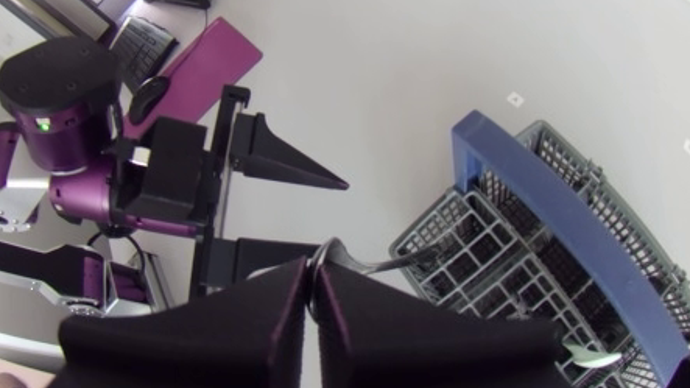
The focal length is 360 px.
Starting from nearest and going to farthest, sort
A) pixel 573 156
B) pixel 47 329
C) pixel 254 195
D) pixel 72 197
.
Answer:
1. pixel 72 197
2. pixel 573 156
3. pixel 254 195
4. pixel 47 329

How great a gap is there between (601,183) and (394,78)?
0.986 feet

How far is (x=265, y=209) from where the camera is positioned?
0.443 metres

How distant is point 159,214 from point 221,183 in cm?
5.3

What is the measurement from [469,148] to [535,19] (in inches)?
14.65

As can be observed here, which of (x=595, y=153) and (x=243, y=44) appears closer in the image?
(x=595, y=153)

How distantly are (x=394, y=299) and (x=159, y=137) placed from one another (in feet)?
0.438

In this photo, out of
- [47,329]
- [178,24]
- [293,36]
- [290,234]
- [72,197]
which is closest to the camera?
[72,197]

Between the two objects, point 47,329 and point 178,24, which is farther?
point 47,329

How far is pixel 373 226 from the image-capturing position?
37.9 cm

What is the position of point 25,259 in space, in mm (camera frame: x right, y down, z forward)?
(-355, 82, 273)

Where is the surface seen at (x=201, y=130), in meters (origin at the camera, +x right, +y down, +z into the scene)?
(-0.069, -0.030, 0.159)

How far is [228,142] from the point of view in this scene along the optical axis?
220 millimetres

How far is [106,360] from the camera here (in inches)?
1.51

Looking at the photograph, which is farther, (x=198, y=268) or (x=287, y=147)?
(x=287, y=147)

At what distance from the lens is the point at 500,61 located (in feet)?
1.265

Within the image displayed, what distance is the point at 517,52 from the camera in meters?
0.381

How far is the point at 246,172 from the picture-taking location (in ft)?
0.769

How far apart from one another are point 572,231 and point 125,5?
4.713 meters

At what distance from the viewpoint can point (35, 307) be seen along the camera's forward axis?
899 mm

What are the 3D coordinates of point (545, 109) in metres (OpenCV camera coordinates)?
(0.227, -0.090, 0.344)

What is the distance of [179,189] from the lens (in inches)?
5.96

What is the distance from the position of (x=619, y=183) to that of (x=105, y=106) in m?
0.430
